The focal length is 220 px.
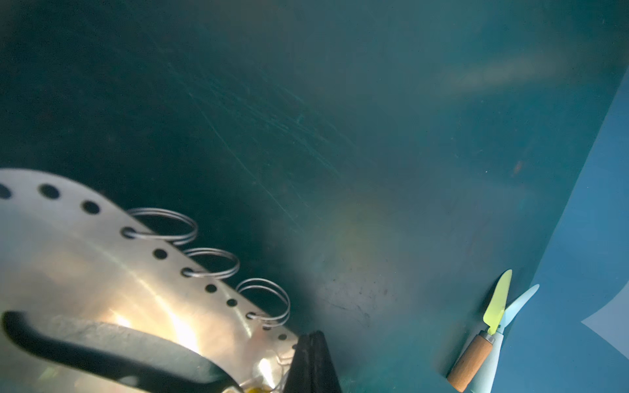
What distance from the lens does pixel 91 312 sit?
0.086 meters

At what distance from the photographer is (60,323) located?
8.2 centimetres

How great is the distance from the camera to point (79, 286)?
0.082 metres

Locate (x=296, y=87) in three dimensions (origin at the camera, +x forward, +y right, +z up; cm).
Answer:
(10.2, -0.7, 5.4)

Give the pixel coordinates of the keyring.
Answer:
(194,233)

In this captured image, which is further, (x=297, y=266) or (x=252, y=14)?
(x=297, y=266)

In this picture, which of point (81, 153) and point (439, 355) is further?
point (439, 355)

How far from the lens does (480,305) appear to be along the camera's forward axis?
1.037 feet

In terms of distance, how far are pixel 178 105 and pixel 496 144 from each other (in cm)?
26.3

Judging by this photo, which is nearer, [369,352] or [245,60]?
[245,60]

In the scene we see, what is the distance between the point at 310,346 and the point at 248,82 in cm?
10.1

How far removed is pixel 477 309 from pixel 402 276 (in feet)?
0.707

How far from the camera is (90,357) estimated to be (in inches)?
3.58

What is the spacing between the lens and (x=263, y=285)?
0.404 feet

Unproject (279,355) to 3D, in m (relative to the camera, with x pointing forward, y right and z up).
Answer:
(0.139, -0.019, -0.084)

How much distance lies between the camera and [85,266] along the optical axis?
8.1 cm

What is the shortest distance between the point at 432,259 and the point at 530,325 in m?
0.426

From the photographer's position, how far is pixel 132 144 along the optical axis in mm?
79
